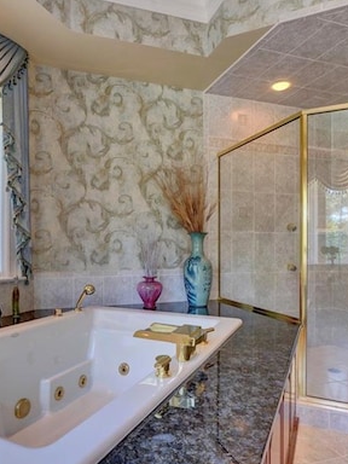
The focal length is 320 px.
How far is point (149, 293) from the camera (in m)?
2.227
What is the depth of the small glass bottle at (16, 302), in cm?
193.3
